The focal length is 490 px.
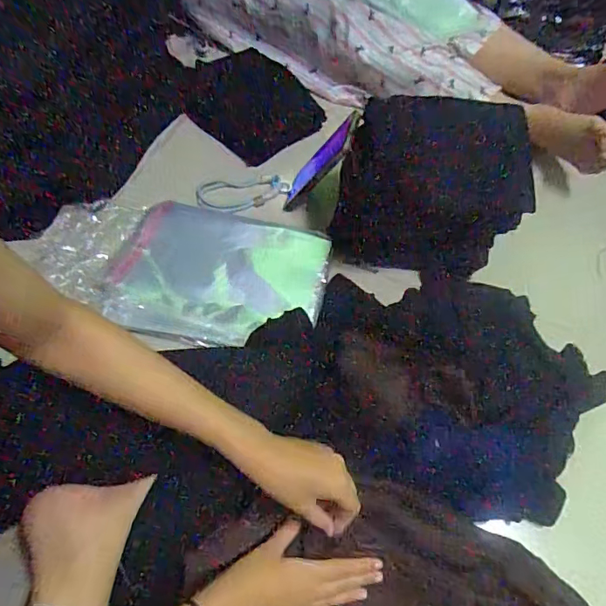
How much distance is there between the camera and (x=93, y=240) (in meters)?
0.72

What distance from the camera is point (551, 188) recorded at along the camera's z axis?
2.645 feet

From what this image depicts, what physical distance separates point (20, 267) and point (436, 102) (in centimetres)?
46.9

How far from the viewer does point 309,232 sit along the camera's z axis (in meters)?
0.73

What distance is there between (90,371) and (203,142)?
0.54 meters

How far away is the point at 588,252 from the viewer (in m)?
0.80

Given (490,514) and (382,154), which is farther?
(382,154)

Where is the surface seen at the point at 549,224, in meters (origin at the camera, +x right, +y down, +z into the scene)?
(0.421, -0.133, 0.837)

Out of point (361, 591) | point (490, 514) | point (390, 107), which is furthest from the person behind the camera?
point (390, 107)

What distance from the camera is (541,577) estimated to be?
47.1 cm

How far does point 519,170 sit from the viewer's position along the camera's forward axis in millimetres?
594

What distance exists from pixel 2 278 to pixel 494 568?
510 mm

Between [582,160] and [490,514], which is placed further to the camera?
[582,160]

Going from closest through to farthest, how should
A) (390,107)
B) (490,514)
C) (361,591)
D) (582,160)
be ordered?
(361,591), (490,514), (390,107), (582,160)

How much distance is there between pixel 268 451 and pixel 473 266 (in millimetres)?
426

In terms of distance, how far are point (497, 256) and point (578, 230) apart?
0.14 metres

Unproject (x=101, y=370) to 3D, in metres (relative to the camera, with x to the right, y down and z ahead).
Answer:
(-0.162, 0.054, 0.394)

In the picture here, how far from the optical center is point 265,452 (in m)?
0.42

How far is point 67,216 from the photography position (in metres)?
0.70

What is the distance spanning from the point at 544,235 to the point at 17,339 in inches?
31.61

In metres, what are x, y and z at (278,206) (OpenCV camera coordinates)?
(-0.037, -0.150, 0.762)

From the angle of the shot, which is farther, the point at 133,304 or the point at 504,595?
the point at 133,304

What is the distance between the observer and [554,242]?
0.83 metres
